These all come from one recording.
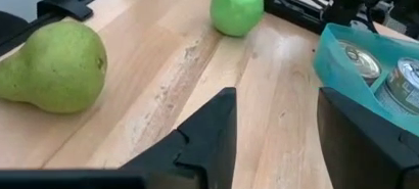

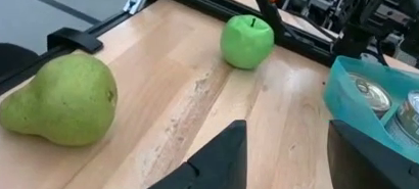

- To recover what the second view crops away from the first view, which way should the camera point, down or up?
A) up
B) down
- B) down
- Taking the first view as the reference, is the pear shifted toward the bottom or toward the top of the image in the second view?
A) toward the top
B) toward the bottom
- B) toward the bottom
